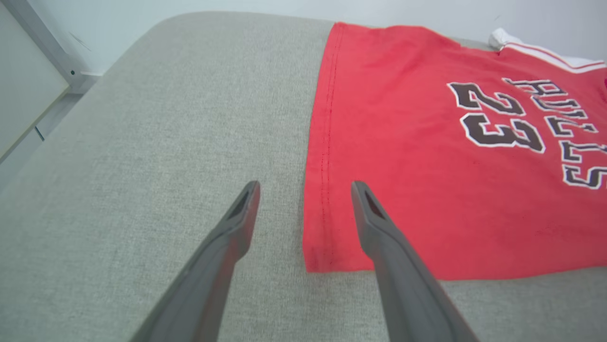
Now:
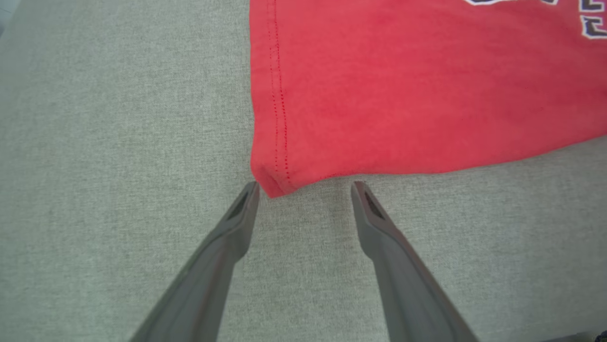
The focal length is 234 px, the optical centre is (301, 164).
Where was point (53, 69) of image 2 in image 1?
[145, 129]
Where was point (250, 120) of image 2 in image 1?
[298, 207]
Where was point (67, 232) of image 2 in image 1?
[126, 271]
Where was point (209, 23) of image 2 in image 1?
[277, 124]
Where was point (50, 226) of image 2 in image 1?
[112, 262]
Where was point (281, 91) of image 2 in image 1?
[327, 189]
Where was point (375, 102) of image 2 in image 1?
[398, 212]
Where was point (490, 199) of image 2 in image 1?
[485, 309]
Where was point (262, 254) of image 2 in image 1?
[291, 326]
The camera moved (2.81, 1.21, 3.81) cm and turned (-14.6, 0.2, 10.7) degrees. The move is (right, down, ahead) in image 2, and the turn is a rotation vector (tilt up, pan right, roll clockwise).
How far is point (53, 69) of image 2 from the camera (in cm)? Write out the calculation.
In image 1: (145, 129)
Lens distortion: too large to triangulate
Depth by eye ≈ 15.5 cm
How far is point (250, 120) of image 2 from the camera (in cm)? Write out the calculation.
In image 1: (298, 207)
Lens distortion: small
Corrected for the turn = (298, 207) rotated by (14.6, -0.2, -10.7) degrees = (300, 147)
Parallax in x = 300 − 250 = 50 px
Pixels from centre = 300 − 301 = -1 px
Depth = (focal length × move right − pixels from centre × move ahead) / parallax = (234 × 2.81 − (-1) × 3.81) / 50 = (657.54 − (-3.81)) / 50 = 661.35 / 50 = 13.2 cm
